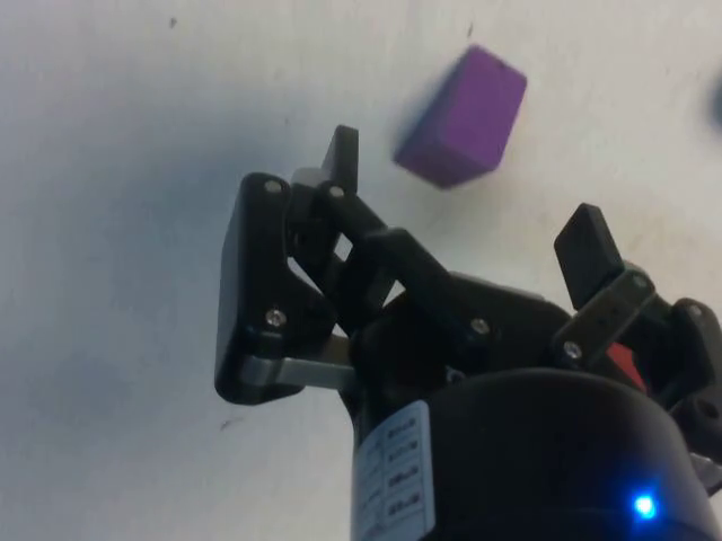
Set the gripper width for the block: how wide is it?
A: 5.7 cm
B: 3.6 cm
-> B
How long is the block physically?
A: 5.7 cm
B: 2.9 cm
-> A
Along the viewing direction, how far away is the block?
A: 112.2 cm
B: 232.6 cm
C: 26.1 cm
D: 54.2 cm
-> C
